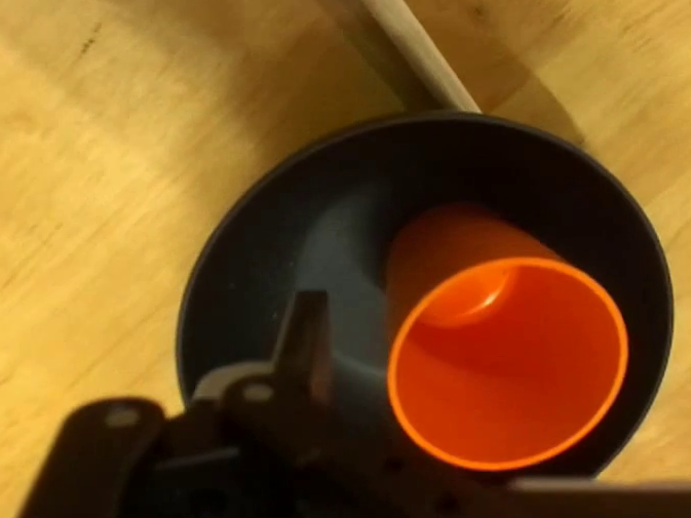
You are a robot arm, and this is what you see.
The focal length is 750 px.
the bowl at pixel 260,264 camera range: 28 centimetres
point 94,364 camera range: 33 centimetres
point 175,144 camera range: 29 centimetres
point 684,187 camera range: 31 centimetres
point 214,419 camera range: 12 centimetres
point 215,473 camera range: 11 centimetres
